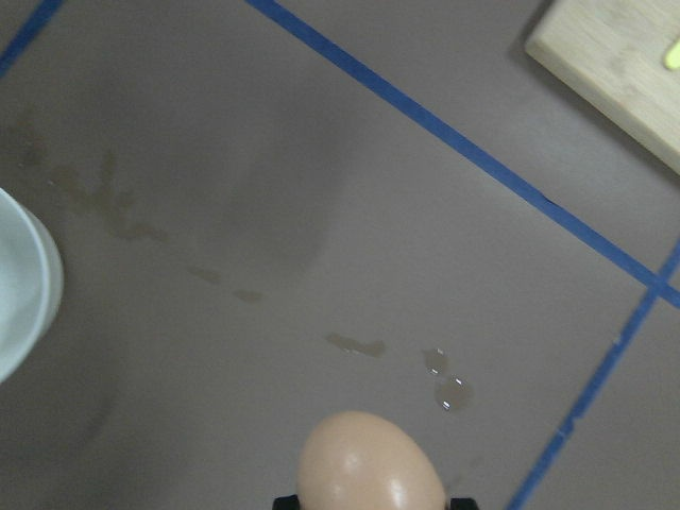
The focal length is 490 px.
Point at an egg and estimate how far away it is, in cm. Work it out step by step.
Position in the image: (359, 462)
Opposite edges: (300, 460), (428, 460)
Size in the image = 428 - 300 = 128 px
Actual size ≈ 4.1 cm
Depth = focal length * actual size / size in the image = 490 * 4.1 / 128 = 15.7 cm
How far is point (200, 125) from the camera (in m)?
0.28
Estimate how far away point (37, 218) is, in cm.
27.6
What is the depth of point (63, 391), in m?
0.28
